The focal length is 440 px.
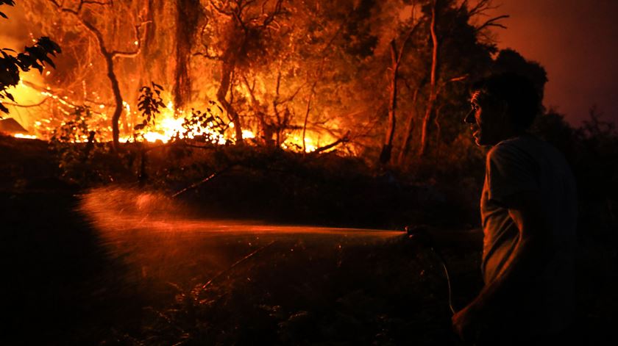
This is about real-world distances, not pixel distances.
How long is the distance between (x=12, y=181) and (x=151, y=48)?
715cm

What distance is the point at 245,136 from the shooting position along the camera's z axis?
17.8 m

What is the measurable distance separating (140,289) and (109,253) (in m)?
1.52

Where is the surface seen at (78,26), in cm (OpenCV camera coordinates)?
(-865, -549, 1648)

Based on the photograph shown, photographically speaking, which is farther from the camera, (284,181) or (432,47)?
(432,47)

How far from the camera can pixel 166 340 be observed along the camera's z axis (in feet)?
14.4

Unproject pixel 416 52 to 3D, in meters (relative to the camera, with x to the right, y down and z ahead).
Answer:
(4.13, -4.63, 16.86)

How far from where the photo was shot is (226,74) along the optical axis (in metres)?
15.8

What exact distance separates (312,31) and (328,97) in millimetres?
2773

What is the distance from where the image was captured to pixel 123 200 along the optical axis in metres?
9.00

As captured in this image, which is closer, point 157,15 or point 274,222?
point 274,222

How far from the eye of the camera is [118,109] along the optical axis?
12211mm

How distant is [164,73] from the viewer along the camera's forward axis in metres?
15.5

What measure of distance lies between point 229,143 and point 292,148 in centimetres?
582

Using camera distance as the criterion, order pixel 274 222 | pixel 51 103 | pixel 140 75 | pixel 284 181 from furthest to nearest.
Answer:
pixel 51 103 → pixel 140 75 → pixel 284 181 → pixel 274 222

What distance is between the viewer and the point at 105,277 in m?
6.17

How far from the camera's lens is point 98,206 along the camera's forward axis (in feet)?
28.7

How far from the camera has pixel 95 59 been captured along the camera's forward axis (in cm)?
1939

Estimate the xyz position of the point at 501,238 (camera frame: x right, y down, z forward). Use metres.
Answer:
(0.91, 0.31, 2.08)

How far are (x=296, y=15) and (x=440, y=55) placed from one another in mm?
5569

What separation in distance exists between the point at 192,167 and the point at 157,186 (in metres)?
1.33

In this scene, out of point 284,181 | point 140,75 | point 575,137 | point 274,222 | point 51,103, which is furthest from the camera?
point 51,103
